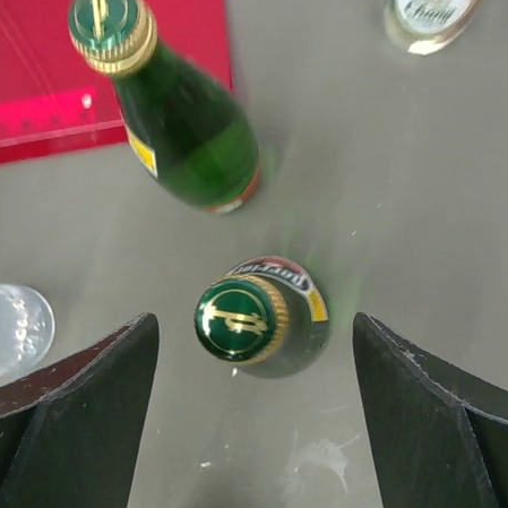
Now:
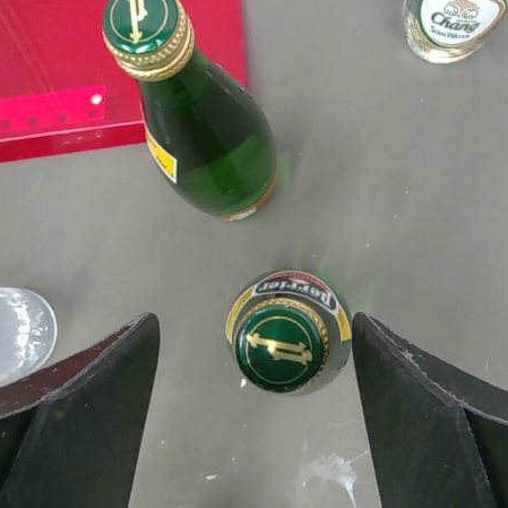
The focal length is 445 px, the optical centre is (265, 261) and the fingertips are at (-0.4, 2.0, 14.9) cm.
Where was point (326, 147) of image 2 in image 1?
[309, 139]
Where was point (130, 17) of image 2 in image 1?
[93, 13]
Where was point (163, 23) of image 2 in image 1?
[123, 17]
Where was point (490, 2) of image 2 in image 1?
out of view
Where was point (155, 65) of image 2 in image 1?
[120, 60]
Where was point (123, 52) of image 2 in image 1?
[88, 49]
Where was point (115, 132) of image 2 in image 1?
[109, 132]
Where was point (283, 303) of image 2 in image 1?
[239, 277]
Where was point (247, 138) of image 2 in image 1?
[222, 130]
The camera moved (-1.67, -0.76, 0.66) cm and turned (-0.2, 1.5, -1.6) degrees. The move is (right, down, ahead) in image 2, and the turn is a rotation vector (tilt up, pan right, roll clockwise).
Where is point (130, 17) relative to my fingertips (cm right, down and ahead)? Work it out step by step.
Same point in image 1: (93, 13)
Lens distortion: small
Corrected for the turn = (93, 13) rotated by (0.2, -1.5, 1.6) degrees = (86, 3)
Disparity in x = 86 - 130 = -44 px
Pixels from centre = 86 - 265 = -179 px
Depth = (focal length * move right - pixels from centre * move ahead) / disparity = (445 * (-1.67) - (-179) * 0.66) / (-44) = (-743.15 - (-118.14)) / (-44) = -625.01 / (-44) = 14.2 cm
Right of the camera = (x - centre x) * depth / focal length = (130 - 265) * 14.2 / 445 = -4.3 cm
Down from the camera = (y - centre y) * depth / focal length = (17 - 261) * 14.2 / 445 = -7.8 cm
Offset = (right, down, depth) - fingertips = (-4.3, -7.8, 14.2) - (-0.4, 2.0, 14.9) = (-3.9, -9.8, -0.7) cm
Between the fingers? no
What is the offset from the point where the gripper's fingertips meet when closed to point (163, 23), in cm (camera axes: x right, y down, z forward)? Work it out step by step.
Same point in image 1: (123, 17)
Lens distortion: small
Corrected for the turn = (123, 17) rotated by (0.2, -1.5, 1.6) degrees = (117, 9)
Disparity in x = 117 - 163 = -46 px
Pixels from centre = 117 - 265 = -148 px
Depth = (focal length * move right - pixels from centre * move ahead) / disparity = (445 * (-1.67) - (-148) * 0.66) / (-46) = (-743.15 - (-97.68)) / (-46) = -645.47 / (-46) = 14.0 cm
Right of the camera = (x - centre x) * depth / focal length = (163 - 265) * 14.0 / 445 = -3.2 cm
Down from the camera = (y - centre y) * depth / focal length = (23 - 261) * 14.0 / 445 = -7.5 cm
Offset = (right, down, depth) - fingertips = (-3.2, -7.5, 14.0) - (-0.4, 2.0, 14.9) = (-2.8, -9.5, -0.9) cm
Between the fingers? no
